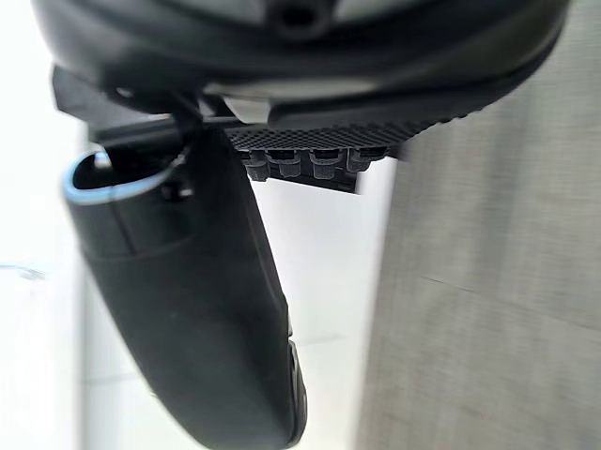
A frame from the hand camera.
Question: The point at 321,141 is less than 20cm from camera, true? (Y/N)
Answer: Y.

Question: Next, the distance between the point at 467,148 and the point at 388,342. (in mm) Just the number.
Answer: 599

